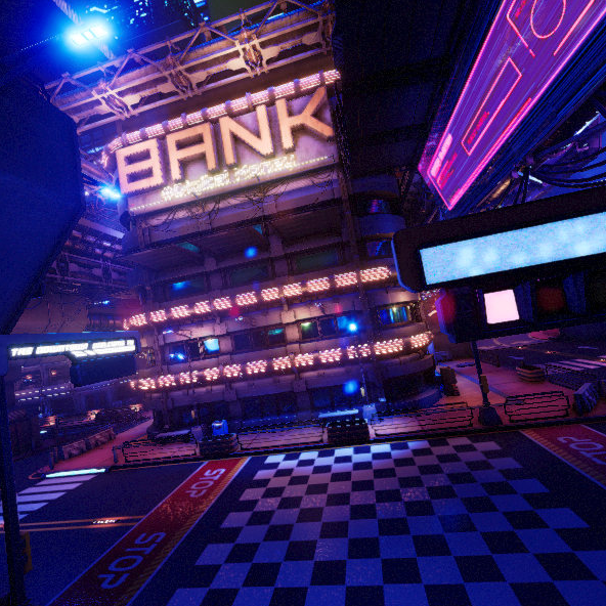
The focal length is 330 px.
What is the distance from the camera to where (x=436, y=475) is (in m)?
12.7

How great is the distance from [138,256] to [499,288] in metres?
21.1

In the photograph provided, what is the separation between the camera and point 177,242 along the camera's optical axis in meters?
24.9

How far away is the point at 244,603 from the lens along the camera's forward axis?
25.6ft

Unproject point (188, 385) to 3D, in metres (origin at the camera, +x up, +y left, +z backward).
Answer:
(-6.03, 8.37, -23.59)

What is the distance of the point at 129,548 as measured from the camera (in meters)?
10.9

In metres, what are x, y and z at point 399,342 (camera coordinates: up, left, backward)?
(-2.48, -6.06, -20.73)

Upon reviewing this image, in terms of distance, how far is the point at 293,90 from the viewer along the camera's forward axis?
22707 millimetres

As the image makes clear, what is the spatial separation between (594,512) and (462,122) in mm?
14062

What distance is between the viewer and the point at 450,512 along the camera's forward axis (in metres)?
10.2

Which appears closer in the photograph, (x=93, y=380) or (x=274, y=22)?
(x=93, y=380)

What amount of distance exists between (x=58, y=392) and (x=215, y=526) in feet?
150

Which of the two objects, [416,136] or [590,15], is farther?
[416,136]

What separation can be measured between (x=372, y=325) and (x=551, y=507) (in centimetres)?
1327

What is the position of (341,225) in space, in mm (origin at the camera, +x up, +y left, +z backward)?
(5168, -2545, -22141)

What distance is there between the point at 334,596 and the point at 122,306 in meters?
59.4

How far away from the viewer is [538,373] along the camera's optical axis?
23.3 metres

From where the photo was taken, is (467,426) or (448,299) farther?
(467,426)

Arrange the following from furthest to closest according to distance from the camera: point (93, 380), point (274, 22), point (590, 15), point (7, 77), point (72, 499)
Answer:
point (274, 22) > point (72, 499) > point (93, 380) > point (590, 15) > point (7, 77)

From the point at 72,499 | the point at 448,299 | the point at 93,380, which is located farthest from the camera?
the point at 72,499

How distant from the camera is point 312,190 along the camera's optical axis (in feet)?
74.7

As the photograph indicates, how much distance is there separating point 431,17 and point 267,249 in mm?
14616

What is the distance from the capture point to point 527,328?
4275mm
